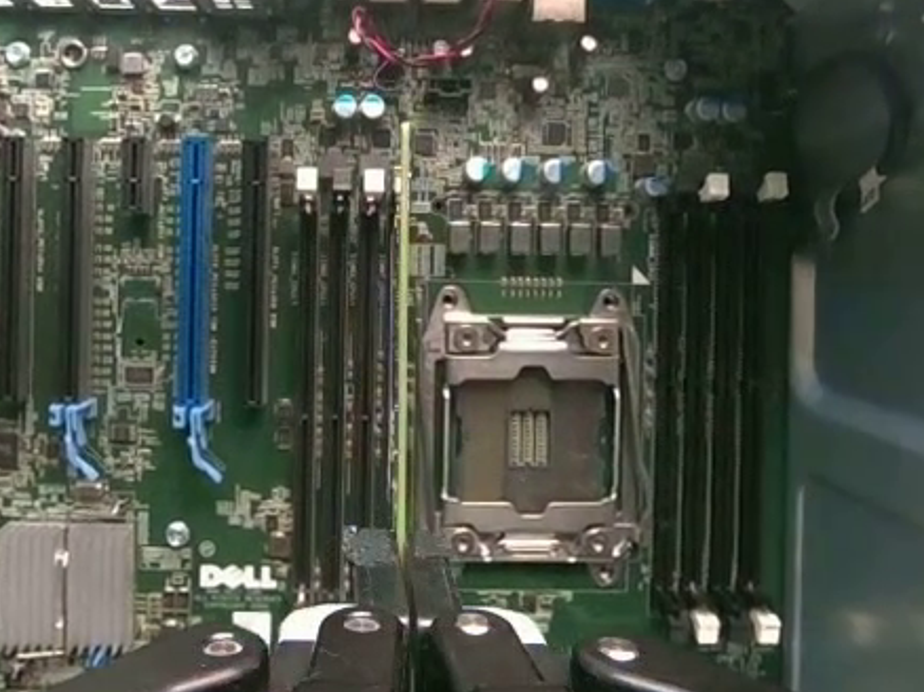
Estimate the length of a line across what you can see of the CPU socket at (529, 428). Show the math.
Actual span ~ 8.4 cm
Opposite edges: (528, 559), (531, 314)
Apparent span = sqrt((531 - 528)**2 + (559 - 314)**2) = 245 px
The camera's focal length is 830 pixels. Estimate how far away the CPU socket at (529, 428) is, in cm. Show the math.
Distance from the camera = focal length * actual span / apparent span = 830 * 8.4 / 245 = 28.5 cm
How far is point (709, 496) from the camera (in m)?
0.288
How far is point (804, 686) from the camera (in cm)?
27.9
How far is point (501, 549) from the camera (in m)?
0.284
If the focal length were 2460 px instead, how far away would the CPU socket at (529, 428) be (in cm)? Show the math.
Distance from the camera = focal length * actual span / apparent span = 2460 * 8.4 / 245 = 84.3 cm
